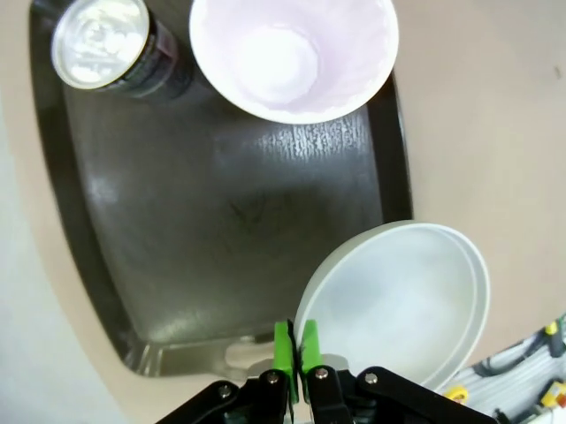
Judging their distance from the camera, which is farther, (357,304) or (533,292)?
(533,292)

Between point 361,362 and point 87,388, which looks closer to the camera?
point 361,362

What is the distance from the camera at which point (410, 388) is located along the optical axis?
82 millimetres

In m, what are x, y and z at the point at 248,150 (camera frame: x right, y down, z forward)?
(-0.022, -0.053, 0.243)

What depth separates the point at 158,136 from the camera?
0.756ft

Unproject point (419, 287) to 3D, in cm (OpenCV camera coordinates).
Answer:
(7.6, 3.6, 15.6)

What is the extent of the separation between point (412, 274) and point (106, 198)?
23.1 centimetres

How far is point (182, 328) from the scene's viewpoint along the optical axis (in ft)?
0.930

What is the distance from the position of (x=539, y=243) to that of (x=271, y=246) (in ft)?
1.281

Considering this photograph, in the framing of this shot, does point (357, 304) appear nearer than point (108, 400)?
Yes

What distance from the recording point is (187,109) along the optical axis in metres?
0.227

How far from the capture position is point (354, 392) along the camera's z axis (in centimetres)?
9.0

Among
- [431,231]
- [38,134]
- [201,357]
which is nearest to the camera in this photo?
[431,231]

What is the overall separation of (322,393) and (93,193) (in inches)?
9.29

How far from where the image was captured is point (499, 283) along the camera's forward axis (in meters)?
0.349

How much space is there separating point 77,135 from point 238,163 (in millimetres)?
137

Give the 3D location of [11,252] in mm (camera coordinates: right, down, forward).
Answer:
(-261, 33, 239)

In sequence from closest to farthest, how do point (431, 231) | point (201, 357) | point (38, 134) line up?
1. point (431, 231)
2. point (38, 134)
3. point (201, 357)

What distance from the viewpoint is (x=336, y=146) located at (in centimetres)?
25.6

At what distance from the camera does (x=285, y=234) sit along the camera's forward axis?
27.2 cm

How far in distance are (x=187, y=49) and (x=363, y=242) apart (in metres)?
0.181

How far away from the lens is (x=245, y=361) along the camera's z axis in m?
0.306

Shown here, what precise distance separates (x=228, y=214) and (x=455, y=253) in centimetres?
17.3
